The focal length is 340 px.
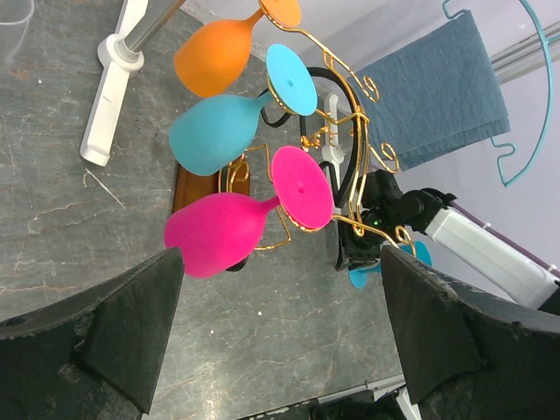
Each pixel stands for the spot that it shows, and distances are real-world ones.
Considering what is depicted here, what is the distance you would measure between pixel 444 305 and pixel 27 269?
1.403 ft

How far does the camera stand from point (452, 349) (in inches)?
3.33

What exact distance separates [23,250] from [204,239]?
8.36 inches

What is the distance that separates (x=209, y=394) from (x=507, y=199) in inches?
29.81

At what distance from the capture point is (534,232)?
0.744 m

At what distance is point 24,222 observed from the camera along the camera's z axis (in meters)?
0.377

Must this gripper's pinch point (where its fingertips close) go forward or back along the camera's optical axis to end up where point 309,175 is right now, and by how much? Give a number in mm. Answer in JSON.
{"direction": "forward", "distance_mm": 155}

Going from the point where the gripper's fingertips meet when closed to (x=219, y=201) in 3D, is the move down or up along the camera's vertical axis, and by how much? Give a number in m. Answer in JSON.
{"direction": "up", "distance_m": 0.027}

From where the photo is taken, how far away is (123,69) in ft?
1.594

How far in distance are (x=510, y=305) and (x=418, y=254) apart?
2.299 ft

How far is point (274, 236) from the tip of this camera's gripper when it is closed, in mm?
503

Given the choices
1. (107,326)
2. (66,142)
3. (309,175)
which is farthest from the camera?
(66,142)

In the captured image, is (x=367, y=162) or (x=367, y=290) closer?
(x=367, y=162)

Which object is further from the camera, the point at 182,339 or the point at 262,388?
the point at 262,388

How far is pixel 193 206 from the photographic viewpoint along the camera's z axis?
34.5 cm

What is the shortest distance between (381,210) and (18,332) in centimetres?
57.5

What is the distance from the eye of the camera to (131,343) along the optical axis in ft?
0.328

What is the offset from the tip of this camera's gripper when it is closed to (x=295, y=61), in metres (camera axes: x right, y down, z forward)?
(0.013, -0.170, 0.198)

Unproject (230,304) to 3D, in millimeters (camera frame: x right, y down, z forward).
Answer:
(-87, 150, 541)

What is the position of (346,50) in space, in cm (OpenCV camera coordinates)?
(13.9, -35.9, 76.6)

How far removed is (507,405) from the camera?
0.220ft

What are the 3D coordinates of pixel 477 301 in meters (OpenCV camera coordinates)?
(0.049, 0.023, 0.086)

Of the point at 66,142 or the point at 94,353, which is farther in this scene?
the point at 66,142

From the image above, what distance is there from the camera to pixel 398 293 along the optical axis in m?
0.125

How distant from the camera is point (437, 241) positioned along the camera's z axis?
538mm

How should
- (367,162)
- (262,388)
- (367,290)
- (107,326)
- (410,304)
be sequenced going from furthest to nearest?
(367,290)
(262,388)
(367,162)
(410,304)
(107,326)

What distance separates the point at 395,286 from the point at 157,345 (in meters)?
0.089
